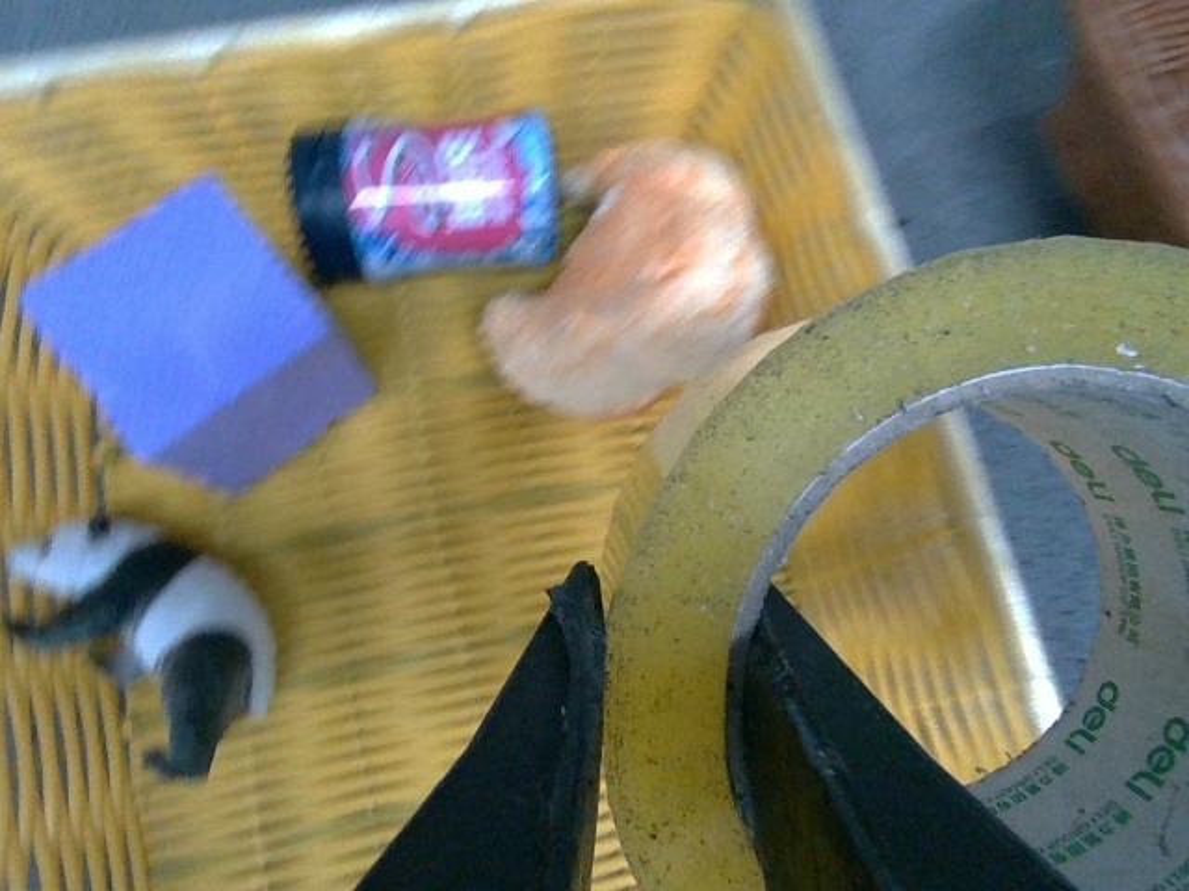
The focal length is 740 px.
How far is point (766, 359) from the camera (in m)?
0.09
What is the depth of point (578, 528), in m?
0.24
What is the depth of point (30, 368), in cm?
22.8
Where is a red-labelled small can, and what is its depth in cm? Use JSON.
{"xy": [430, 195], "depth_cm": 21.8}
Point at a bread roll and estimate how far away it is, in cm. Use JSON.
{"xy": [641, 281], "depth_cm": 20.8}
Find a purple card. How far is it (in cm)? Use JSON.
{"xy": [186, 333], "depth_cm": 18.3}
